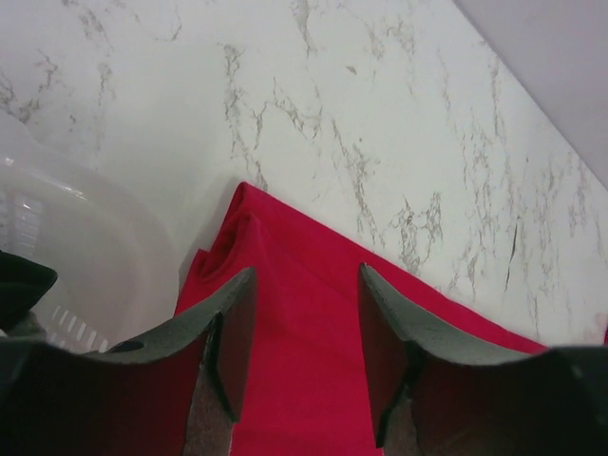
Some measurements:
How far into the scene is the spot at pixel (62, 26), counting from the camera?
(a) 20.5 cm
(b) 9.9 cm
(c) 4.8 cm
(a)
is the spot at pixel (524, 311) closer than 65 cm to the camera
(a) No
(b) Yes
(b)
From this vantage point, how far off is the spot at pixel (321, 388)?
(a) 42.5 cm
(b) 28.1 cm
(b)
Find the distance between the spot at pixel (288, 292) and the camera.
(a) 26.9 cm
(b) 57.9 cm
(a)
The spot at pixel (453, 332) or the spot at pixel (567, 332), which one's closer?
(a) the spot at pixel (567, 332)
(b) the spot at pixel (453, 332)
(b)
